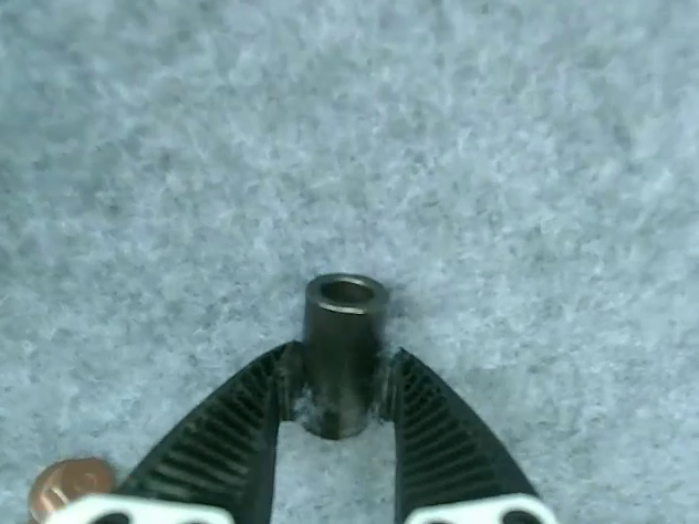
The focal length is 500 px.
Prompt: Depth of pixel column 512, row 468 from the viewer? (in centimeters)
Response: ~8.5cm

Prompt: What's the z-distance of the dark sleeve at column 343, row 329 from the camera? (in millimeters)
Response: ~102mm

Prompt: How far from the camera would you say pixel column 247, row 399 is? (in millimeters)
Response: ~102mm

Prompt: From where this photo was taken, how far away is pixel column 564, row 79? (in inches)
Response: ~3.8in

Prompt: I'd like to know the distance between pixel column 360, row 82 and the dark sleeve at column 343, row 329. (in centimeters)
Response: ~4.9cm

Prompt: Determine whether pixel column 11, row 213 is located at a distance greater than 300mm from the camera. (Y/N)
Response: N

